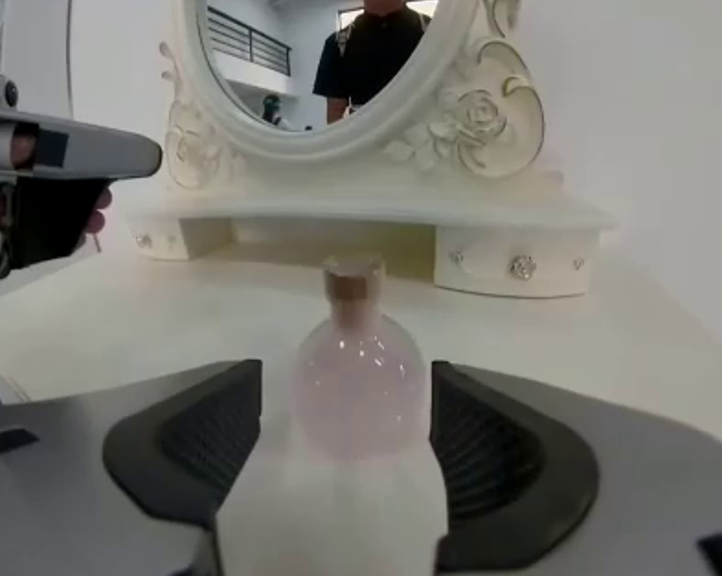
| larger camera distance the surface at (101, 98) or the surface at (362, 206) | the surface at (101, 98) |
| lens-to-surface at (248, 283) distance | 344 mm |
| depth at the surface at (337, 129) | 341 mm |
| measured depth of the surface at (254, 189) | 435 mm |
| 3D dist the surface at (89, 263) to the surface at (362, 206) | 575 mm |
| the surface at (248, 283) distance from the surface at (337, 129) | 244 mm |
